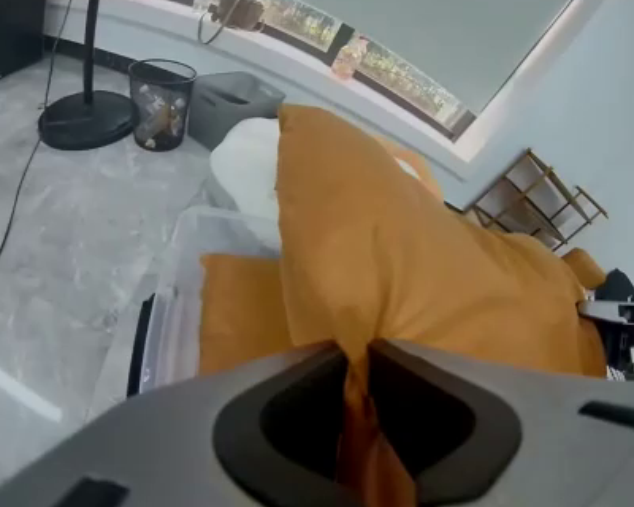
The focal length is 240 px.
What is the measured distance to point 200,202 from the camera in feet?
2.396

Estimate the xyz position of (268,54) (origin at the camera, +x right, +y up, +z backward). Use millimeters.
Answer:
(-244, 849, -839)

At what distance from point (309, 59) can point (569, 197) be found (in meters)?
1.641

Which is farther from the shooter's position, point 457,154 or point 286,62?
point 457,154

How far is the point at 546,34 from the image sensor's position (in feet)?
1.940

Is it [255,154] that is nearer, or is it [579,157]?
[255,154]

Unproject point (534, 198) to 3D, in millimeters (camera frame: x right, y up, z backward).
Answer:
(1502, 350, -1214)

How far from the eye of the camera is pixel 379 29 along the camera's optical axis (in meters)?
0.831

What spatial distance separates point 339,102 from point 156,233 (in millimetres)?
918

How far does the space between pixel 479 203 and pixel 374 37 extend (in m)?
1.187

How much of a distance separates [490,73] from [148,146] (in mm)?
1668

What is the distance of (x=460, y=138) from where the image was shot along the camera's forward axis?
1.210 metres

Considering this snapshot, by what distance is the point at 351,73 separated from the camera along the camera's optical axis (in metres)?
0.959

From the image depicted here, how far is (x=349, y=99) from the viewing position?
0.957 meters

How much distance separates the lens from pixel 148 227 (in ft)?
2.077

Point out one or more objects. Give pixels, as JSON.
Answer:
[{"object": "pillow", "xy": [409, 251]}]

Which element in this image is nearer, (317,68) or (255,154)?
(255,154)

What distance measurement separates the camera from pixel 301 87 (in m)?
0.943
